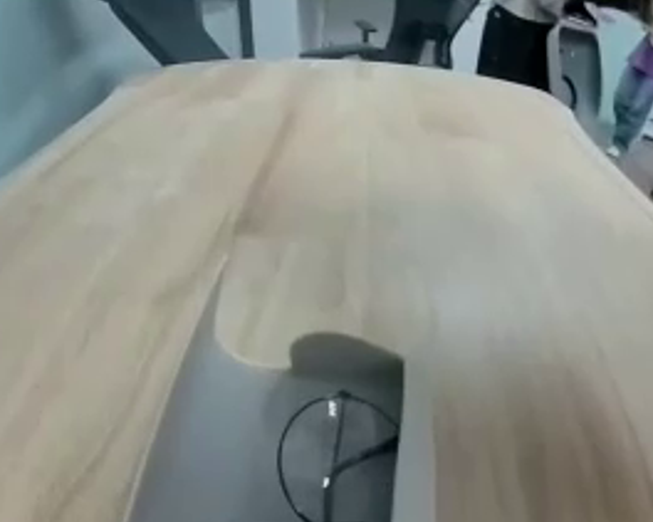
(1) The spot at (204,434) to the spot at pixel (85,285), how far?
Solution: 13.2 centimeters.
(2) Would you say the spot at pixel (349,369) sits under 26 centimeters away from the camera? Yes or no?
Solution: Yes.
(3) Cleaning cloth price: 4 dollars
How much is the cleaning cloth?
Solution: 4 dollars
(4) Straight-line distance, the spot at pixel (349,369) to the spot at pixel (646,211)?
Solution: 36.0 centimeters.
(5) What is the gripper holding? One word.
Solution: Nothing
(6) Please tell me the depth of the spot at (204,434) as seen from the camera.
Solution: 13.4 centimeters.
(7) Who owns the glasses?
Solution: The photo doesn't show who owns the glasses, so I can't tell.
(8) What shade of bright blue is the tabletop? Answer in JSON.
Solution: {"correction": "The tabletop is not bright blue; it is a light wood colour."}
